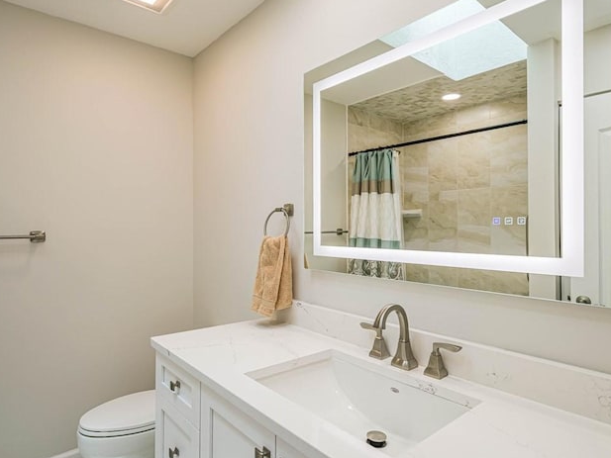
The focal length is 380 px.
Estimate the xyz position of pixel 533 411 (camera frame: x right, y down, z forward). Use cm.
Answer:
(52, 42, 87)

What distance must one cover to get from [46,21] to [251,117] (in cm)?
119

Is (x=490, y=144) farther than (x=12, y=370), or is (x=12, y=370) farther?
(x=12, y=370)

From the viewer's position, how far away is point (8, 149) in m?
1.87

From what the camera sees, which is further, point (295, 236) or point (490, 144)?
point (295, 236)

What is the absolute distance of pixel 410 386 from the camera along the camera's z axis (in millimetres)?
1047

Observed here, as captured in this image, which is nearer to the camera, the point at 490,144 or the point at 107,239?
the point at 490,144

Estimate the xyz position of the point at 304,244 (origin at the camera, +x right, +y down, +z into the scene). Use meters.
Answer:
(0.00, 0.07, 1.61)

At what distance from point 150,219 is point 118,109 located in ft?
2.16

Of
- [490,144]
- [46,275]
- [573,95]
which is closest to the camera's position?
[573,95]

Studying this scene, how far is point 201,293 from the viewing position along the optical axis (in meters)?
2.39

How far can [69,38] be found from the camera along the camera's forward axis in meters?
2.04

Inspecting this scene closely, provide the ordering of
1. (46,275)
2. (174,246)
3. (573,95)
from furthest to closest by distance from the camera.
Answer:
(174,246) → (46,275) → (573,95)

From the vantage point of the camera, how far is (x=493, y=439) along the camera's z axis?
0.76 m

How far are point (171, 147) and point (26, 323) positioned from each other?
1.24 metres

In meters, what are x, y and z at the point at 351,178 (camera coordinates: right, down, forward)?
(0.17, -0.19, 1.43)

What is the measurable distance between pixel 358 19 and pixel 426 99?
437mm

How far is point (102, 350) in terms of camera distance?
213 centimetres

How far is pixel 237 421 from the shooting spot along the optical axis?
0.98 metres

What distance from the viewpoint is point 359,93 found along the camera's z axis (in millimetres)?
1379

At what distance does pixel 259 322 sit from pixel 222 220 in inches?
28.6

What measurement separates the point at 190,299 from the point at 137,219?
62 cm

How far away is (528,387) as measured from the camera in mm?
917
